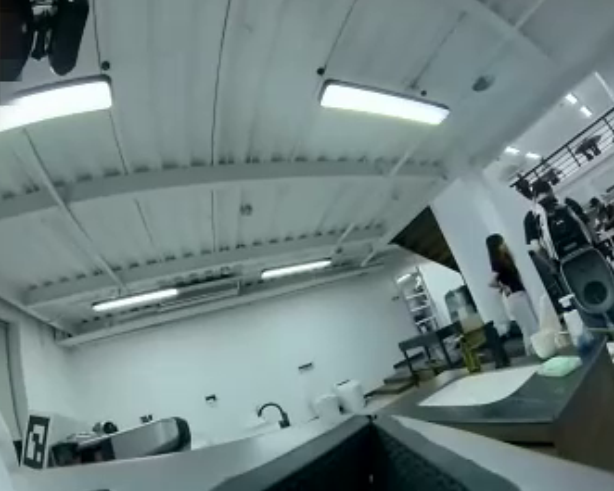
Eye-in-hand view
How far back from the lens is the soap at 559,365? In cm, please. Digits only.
50.4

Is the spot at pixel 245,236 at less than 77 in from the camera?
no

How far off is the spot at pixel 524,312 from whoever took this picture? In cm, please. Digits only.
223.7

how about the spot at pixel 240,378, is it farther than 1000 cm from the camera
no

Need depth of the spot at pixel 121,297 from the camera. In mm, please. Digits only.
3655

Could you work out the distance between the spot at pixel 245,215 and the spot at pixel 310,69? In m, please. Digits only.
1.938

